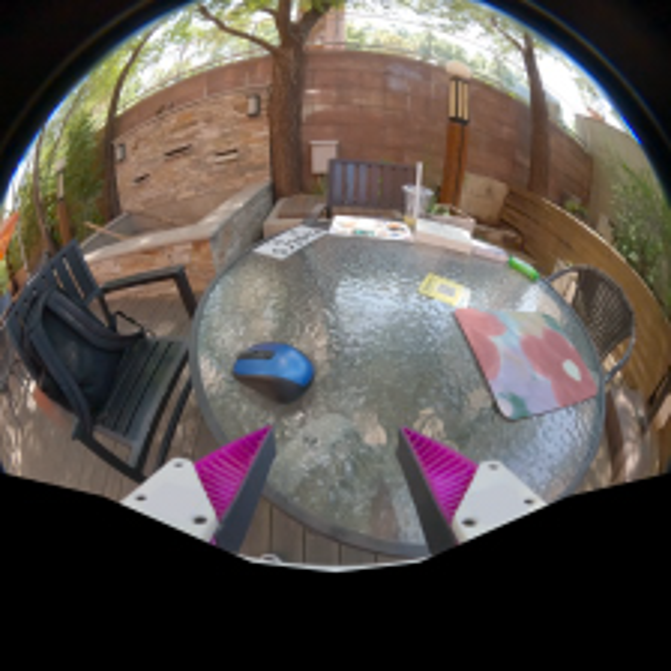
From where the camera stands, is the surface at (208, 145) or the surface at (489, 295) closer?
surface at (489, 295)
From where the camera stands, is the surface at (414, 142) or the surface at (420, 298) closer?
surface at (420, 298)
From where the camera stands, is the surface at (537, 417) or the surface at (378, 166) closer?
surface at (537, 417)
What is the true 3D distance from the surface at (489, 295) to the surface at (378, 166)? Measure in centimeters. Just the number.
102.7
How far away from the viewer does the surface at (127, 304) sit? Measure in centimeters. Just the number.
169.9
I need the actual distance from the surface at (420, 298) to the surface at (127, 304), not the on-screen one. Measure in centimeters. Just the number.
233.3
